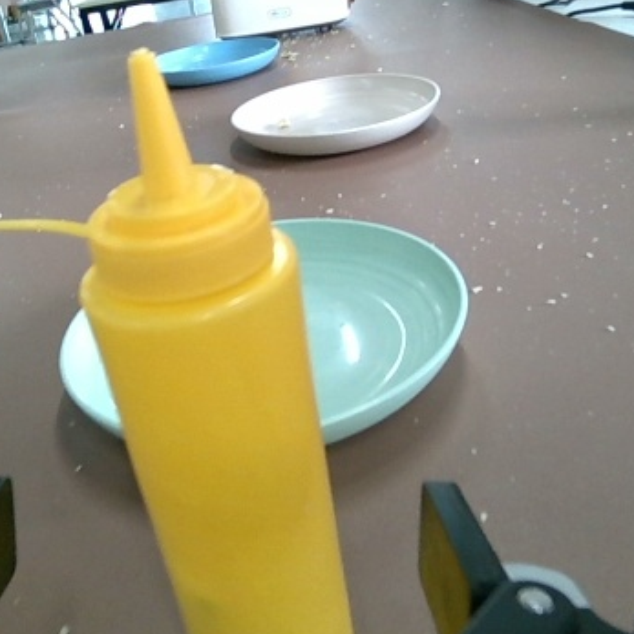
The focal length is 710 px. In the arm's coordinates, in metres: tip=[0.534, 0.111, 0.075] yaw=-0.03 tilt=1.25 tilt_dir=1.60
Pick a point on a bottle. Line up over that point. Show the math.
Bottle: pixel (190, 300)
Spot straight below the gripper: (225, 498)
Error right in the picture ≈ 0.005 m (as if seen from straight overhead; perspective puts the point's pixel left of the landing spot)
Error up in the picture ≈ -0.005 m (as if seen from straight overhead; perspective puts the point's pixel above the landing spot)
Picture right, in the arm's axes = (cos(yaw), sin(yaw)) = (cos(-0.03), sin(-0.03)) = (1.000, -0.030)
Picture up, in the arm's axes = (-sin(yaw), cos(yaw)) = (0.030, 1.000)
Move = error right × picture right + error up × picture up = 0.005 × (1.000, -0.030) + (-0.005) × (0.030, 1.000) = (0.005, -0.005) m
Goal = tip + move = (0.534, 0.111) + (0.005, -0.005) = (0.539, 0.106) m
Distance to move = √(0.005² + (-0.005)²) = 0.007 m
Lined up already (within 0.02 m)? 0.007 < 0.02, so yes
